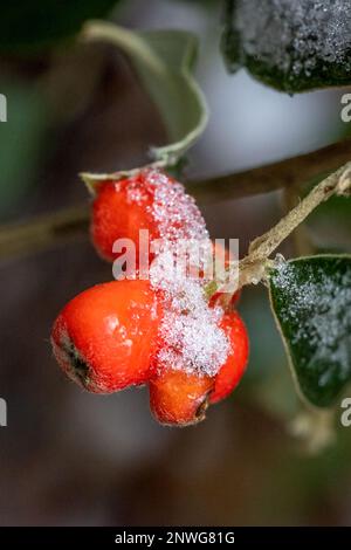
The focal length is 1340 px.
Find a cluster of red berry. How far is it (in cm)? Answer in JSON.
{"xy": [150, 311], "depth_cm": 9.1}
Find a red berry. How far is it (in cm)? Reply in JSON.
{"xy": [143, 212], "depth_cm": 10.0}
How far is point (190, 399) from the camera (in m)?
0.09
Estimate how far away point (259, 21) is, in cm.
11.6
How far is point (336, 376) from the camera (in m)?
0.10
